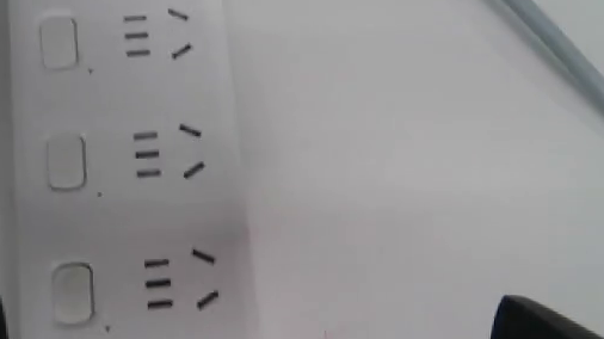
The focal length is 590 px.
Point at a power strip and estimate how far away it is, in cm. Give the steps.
Location: (140, 320)
Opposite edges: (20, 228), (245, 220)
Size in pixels = sqrt((245 - 20)^2 + (228 - 220)^2) = 225 px
True size: about 7.1 cm
Depth = focal length * true size / size in pixels = 590 * 7.1 / 225 = 18.6 cm
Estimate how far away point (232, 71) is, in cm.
23.1
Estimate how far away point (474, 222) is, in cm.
22.6
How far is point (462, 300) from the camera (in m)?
0.219
